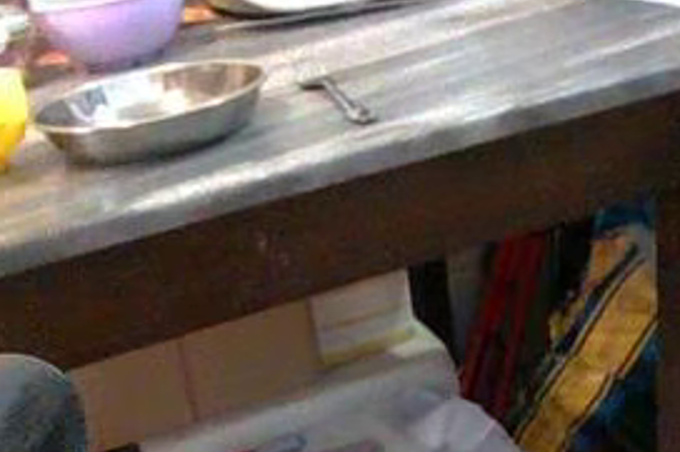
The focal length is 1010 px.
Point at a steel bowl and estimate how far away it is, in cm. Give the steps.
Position in the image: (176, 121)
Edges: (43, 134), (258, 91)
Span in pixels = sqrt((258 - 43)**2 + (134 - 91)**2) = 219 px
Real span ~ 13.2 cm
Depth = focal length * real span / span in pixels = 1010 * 13.2 / 219 = 60.9 cm
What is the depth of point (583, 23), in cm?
76.4
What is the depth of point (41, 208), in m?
0.573
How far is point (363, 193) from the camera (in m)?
0.607
